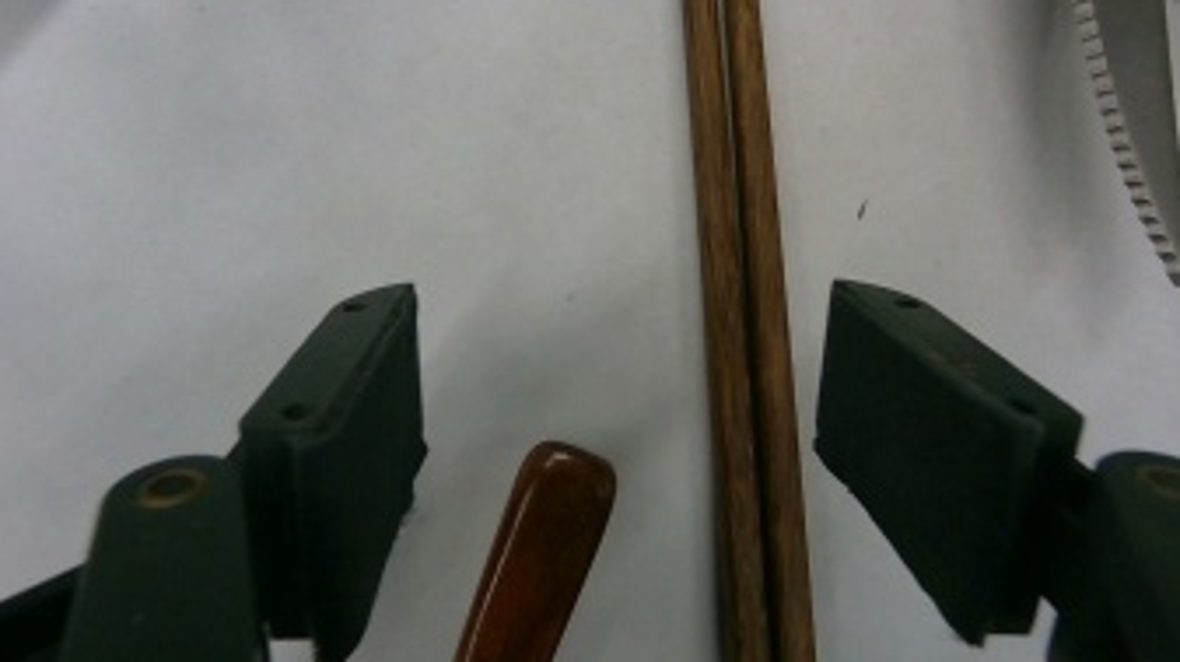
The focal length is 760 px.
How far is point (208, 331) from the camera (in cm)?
12.5
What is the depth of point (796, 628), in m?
0.123
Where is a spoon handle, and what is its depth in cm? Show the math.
Pixel: (530, 576)
Opposite edges: (484, 566), (577, 598)
Apparent span = √((577 − 484)² + (598 − 566)²) = 98 px
Actual span ≈ 1.6 cm
Depth = focal length × actual span ÷ apparent span = 760 × 1.6 ÷ 98 = 12.4 cm
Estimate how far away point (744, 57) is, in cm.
13.0
